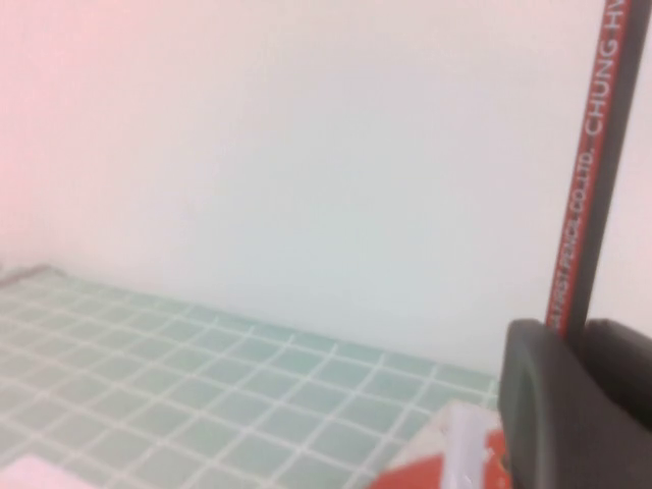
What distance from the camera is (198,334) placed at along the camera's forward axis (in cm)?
64.0

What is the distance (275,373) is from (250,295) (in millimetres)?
109

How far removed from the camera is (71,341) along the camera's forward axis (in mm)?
644

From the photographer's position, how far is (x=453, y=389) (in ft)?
1.689

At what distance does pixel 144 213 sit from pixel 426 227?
32.0 centimetres

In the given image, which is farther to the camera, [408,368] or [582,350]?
[408,368]

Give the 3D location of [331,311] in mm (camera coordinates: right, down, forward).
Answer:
(13, 58, 595)

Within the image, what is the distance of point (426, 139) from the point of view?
0.489 m

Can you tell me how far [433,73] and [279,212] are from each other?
194 mm

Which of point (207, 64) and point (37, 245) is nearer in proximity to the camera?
point (207, 64)

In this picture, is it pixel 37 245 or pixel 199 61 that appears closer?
pixel 199 61

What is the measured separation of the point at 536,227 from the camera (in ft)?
1.549

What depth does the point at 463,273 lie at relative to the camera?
0.515 meters

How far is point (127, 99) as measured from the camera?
0.623m

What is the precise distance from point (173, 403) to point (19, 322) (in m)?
0.285

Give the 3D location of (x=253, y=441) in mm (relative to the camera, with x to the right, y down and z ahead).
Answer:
(-49, 145, 471)

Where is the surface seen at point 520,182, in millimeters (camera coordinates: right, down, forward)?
(153, -52, 467)

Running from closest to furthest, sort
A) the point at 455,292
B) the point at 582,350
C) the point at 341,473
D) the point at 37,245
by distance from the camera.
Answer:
the point at 582,350
the point at 341,473
the point at 455,292
the point at 37,245

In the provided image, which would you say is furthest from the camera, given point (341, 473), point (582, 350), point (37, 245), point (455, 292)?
point (37, 245)

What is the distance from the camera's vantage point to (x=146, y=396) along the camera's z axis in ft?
1.751

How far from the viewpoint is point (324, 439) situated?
1.511ft

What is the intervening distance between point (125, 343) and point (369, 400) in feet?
0.886

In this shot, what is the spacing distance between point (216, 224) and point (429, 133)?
0.805 ft
